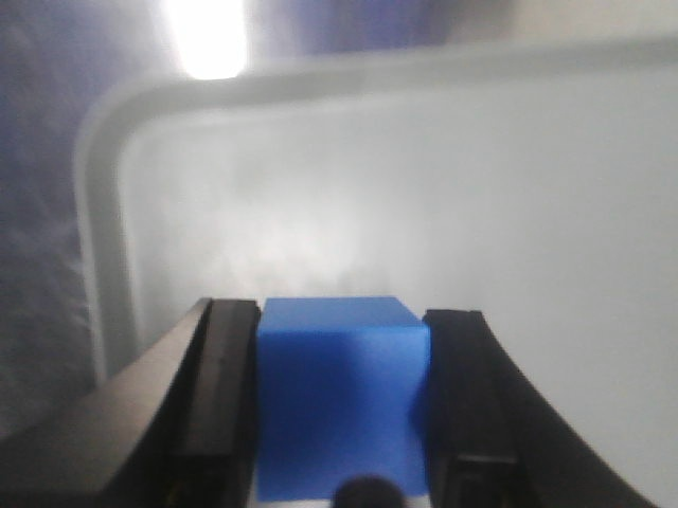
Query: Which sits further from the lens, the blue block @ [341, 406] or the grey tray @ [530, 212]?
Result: the grey tray
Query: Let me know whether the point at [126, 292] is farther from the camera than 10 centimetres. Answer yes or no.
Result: yes
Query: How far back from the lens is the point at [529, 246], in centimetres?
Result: about 21.1 centimetres
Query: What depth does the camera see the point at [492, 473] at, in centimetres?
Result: about 7.4 centimetres
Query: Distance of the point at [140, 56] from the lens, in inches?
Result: about 8.2 inches
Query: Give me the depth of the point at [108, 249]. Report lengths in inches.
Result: about 7.5 inches
